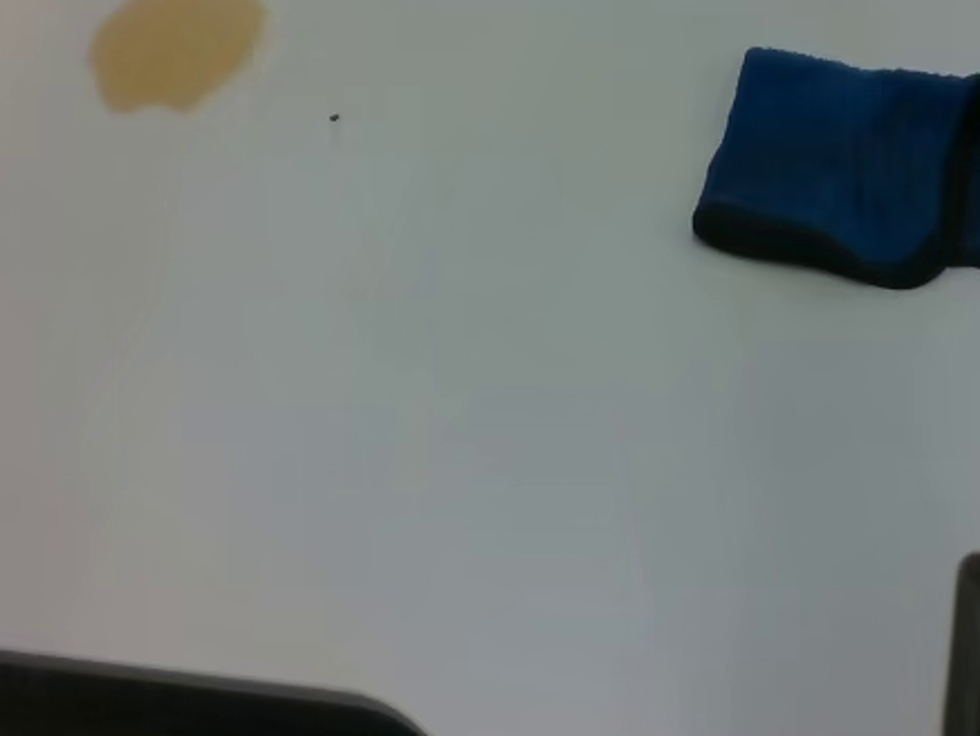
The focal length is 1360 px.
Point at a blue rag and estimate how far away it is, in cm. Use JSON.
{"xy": [873, 176], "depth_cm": 57.2}
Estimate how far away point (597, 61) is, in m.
0.617
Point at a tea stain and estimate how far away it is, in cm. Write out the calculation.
Pixel: (176, 41)
Opposite edges: (93, 46), (254, 46)
Span in the image = 254 - 93 = 161 px
True span ≈ 7.2 cm
Depth = focal length × true span / span in the image = 1360 × 7.2 / 161 = 60.8 cm
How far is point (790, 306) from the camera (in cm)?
54.8
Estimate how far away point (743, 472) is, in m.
0.509
